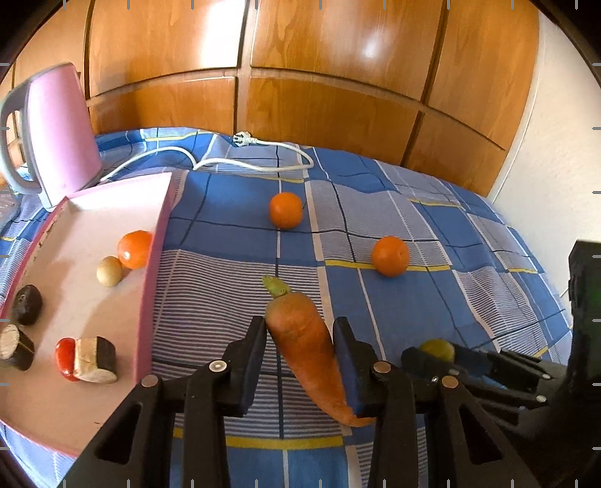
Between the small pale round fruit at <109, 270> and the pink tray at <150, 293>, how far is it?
1.9 inches
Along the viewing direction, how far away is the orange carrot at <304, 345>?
4.1 inches
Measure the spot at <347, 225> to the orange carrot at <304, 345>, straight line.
7.5 inches
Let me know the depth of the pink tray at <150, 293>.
5.7 inches
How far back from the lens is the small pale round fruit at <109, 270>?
5.6 inches
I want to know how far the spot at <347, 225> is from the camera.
10.5 inches
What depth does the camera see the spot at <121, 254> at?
5.9 inches
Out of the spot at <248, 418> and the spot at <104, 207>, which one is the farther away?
The spot at <104, 207>
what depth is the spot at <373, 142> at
17.4 inches
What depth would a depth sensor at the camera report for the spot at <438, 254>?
10.0 inches
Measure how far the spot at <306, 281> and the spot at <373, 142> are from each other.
15.8 inches
